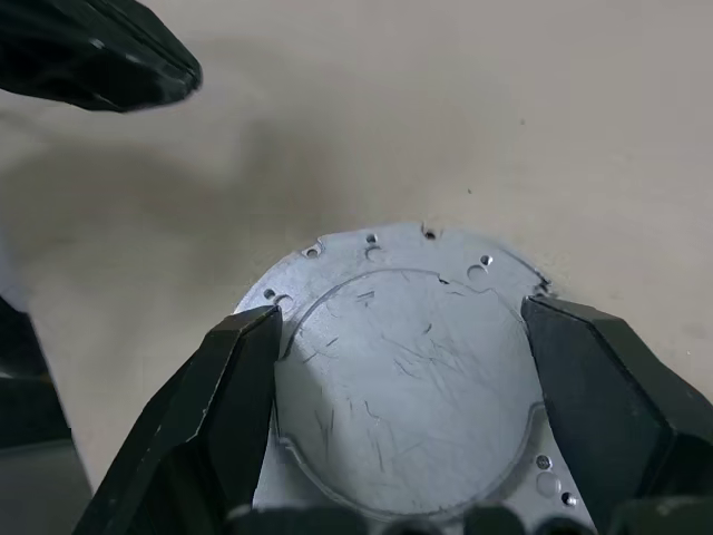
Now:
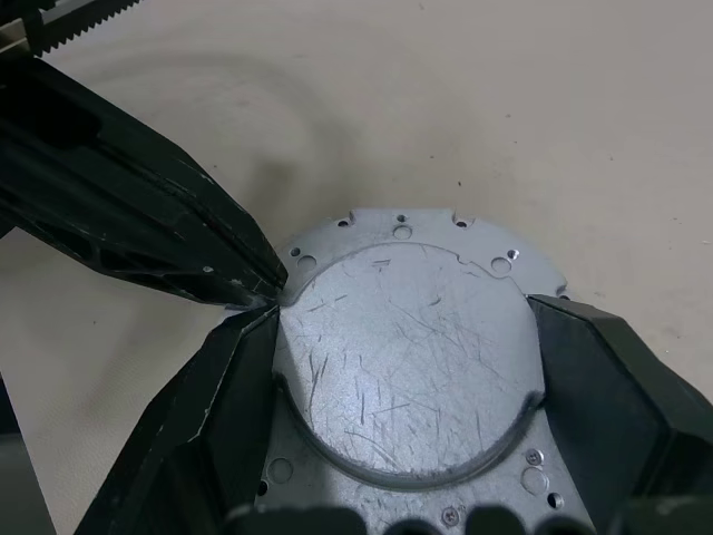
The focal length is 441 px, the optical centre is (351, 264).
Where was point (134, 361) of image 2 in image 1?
[103, 294]
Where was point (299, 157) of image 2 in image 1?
[263, 117]
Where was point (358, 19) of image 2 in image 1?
out of view
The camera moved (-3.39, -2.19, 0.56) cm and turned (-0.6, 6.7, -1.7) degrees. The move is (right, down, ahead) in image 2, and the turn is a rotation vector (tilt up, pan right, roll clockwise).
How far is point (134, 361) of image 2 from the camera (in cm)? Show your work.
In image 1: (103, 294)
Lens distortion: small
With the camera's turn undone = (103, 294) rotated by (0.6, -6.7, 1.7) degrees = (29, 283)
Disparity in x = 29 - 134 = -105 px
Pixels from centre = 29 - 351 = -322 px
Depth = (focal length * move right - pixels from centre * move ahead) / disparity = (441 * (-3.39) - (-322) * 0.56) / (-105) = (-1494.99 - (-180.32)) / (-105) = -1314.67 / (-105) = 12.5 cm
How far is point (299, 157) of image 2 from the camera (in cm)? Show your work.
In image 1: (263, 117)
Lens distortion: small
With the camera's turn undone = (263, 117) rotated by (0.6, -6.7, 1.7) degrees = (212, 104)
Disparity in x = 212 - 299 = -87 px
Pixels from centre = 212 - 351 = -139 px
Depth = (focal length * move right - pixels from centre * move ahead) / disparity = (441 * (-3.39) - (-139) * 0.56) / (-87) = (-1494.99 - (-77.84)) / (-87) = -1417.15 / (-87) = 16.3 cm
